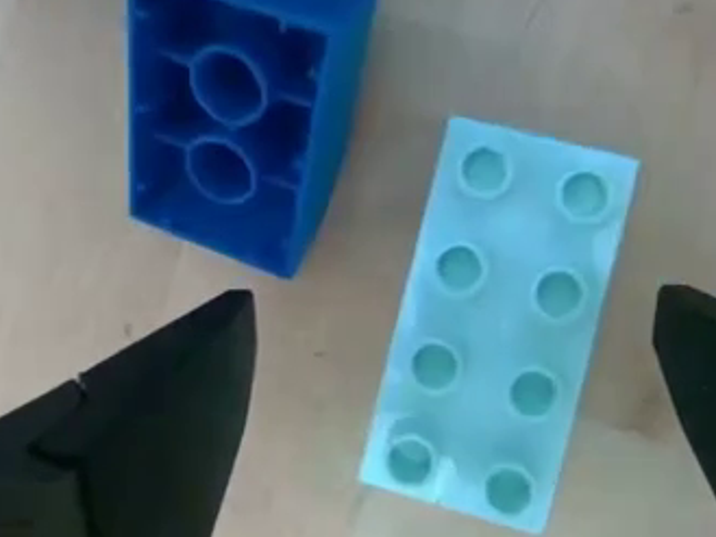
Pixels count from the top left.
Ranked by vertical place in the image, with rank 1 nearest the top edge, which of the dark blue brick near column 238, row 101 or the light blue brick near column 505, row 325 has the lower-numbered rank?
the dark blue brick
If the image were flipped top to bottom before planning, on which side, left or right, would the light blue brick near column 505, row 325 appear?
right
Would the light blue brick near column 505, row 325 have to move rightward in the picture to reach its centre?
no
